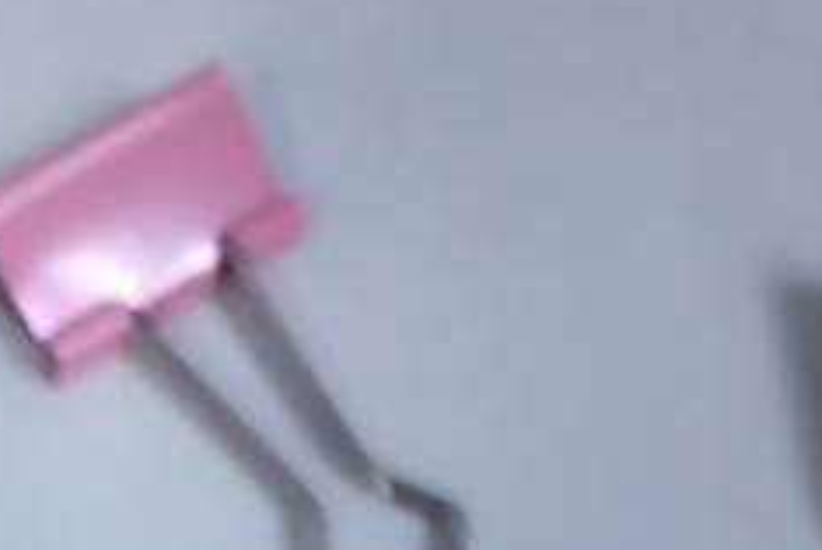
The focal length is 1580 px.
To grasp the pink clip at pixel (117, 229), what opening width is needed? 15mm
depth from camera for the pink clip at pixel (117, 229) 125mm
